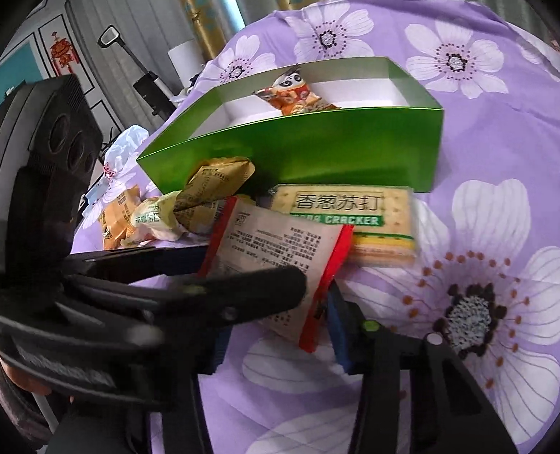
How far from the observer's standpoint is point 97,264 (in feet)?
0.29

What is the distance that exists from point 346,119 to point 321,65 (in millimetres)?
199

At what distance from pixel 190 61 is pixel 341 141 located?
3.901 feet

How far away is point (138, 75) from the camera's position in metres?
1.17

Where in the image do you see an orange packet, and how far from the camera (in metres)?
(115, 216), 0.217 metres

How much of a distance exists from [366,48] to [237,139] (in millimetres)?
446

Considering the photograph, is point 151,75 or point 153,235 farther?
point 151,75

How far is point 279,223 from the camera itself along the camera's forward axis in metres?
0.12

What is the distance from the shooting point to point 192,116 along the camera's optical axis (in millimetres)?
261

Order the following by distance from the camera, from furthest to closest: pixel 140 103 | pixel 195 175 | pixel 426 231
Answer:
pixel 140 103 → pixel 195 175 → pixel 426 231

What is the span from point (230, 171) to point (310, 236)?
7.9cm

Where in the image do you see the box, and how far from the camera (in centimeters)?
(317, 151), 14.3 centimeters

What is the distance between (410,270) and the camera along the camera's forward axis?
0.11 metres

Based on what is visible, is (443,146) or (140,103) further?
(140,103)

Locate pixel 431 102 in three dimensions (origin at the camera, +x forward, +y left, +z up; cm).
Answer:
(10.5, -10.1, 8.4)

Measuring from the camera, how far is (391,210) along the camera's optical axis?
0.413 feet

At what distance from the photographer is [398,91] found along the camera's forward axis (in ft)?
0.65

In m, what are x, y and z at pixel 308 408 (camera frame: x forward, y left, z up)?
(0.082, -0.014, -0.090)

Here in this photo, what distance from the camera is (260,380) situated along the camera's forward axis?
0.322ft
